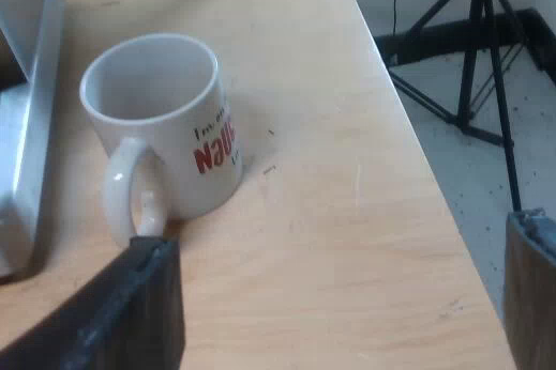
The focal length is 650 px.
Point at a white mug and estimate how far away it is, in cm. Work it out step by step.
Position in the image: (153, 99)
Opposite edges: (136, 39), (181, 218)
Span in pixels = sqrt((181 - 136)^2 + (218 - 39)^2) = 185 px
Actual span: about 11.8 cm
Distance = focal length * actual span / span in pixels = 650 * 11.8 / 185 = 41.5 cm
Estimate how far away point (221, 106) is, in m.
0.398
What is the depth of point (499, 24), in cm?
149.8
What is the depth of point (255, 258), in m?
0.404
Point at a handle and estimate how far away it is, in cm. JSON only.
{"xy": [132, 150], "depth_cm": 36.2}
